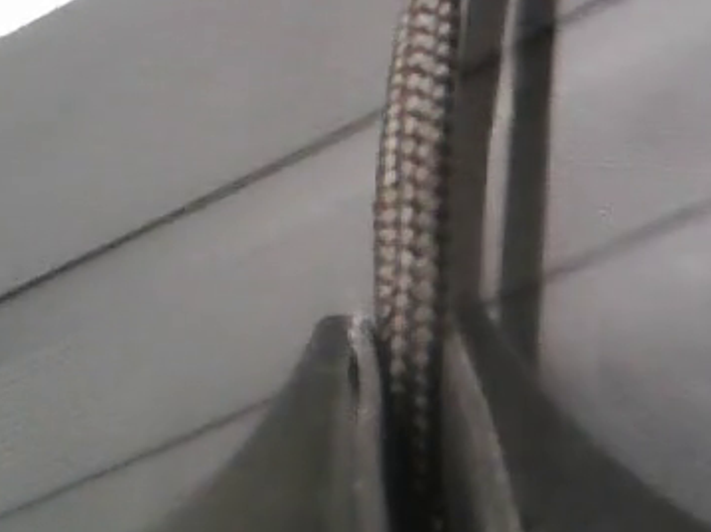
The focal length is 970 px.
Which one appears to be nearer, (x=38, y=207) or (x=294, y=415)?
(x=294, y=415)

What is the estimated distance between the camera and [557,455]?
3.31 inches

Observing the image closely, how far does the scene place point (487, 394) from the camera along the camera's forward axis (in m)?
0.094

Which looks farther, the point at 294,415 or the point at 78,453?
the point at 78,453

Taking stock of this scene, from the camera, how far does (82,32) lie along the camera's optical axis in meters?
0.196

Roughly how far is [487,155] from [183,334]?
0.195ft

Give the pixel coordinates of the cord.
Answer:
[418, 179]

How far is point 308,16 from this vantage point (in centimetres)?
17.3

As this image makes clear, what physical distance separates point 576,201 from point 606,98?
17mm

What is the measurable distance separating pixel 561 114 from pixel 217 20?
0.070 m

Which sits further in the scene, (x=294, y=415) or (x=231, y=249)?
(x=231, y=249)

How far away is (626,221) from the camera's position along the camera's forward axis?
0.142 meters

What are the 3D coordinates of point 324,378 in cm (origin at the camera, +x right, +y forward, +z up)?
(-0.3, 9.9, -1.1)

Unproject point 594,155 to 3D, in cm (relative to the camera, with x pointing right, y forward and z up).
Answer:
(3.6, 14.6, 1.7)

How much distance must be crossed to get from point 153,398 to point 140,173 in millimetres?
41

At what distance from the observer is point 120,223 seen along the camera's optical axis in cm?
17.8

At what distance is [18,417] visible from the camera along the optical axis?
0.178 metres

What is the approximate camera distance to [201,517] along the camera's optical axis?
0.248 ft
